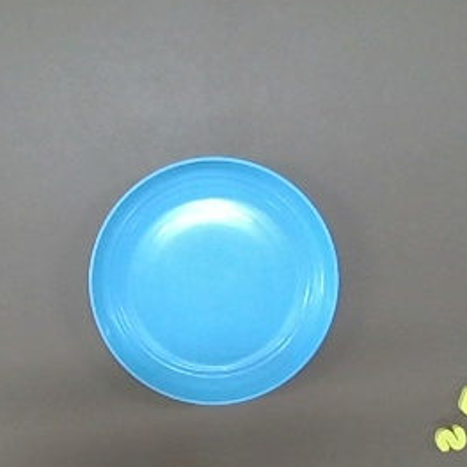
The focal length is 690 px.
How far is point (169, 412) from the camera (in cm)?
58.5
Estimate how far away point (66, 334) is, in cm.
57.7
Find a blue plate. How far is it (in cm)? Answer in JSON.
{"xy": [212, 274], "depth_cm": 56.3}
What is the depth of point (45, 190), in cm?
56.3
